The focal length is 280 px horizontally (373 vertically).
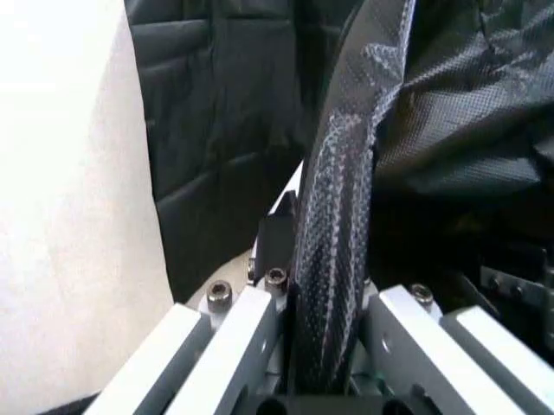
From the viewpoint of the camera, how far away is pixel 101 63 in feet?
0.919

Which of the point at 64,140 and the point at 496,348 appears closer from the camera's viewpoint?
the point at 496,348

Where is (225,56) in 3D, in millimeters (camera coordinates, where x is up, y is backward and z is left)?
(127, -309, 55)

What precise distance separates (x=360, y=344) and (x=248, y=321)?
3.9cm

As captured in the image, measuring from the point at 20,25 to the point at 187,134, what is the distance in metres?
0.156

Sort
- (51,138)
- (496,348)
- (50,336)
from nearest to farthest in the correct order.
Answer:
(496,348) → (51,138) → (50,336)

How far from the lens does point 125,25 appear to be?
0.915 ft

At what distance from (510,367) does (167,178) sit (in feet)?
0.959

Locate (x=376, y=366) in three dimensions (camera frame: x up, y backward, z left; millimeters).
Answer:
(-36, -85, -31)

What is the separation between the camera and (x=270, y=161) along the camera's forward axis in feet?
1.281

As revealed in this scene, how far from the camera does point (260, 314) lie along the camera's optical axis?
0.078 meters

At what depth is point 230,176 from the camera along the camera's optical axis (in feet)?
1.211

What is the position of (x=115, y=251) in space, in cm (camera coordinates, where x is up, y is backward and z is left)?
(-4.0, -35.4, 20.3)

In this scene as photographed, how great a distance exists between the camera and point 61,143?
29.2 centimetres

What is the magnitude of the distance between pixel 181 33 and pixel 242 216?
0.644ft

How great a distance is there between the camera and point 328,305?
86 millimetres

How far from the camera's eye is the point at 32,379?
1.229 ft

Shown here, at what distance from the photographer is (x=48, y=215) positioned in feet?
1.020

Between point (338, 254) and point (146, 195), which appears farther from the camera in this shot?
point (146, 195)

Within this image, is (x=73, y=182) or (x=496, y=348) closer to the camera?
(x=496, y=348)

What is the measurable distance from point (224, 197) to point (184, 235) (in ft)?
0.218

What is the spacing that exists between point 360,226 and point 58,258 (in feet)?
1.236

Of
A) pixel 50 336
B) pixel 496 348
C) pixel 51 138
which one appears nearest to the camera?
pixel 496 348
